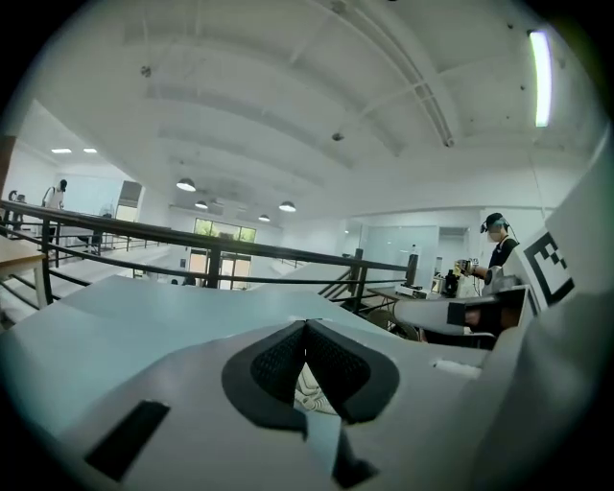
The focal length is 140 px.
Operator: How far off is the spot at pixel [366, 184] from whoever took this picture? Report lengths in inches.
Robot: 146.2
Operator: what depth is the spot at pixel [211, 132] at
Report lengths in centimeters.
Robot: 293.6
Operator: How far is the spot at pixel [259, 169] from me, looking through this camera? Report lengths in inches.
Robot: 178.0
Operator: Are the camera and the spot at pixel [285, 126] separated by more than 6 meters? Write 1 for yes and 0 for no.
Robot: 0
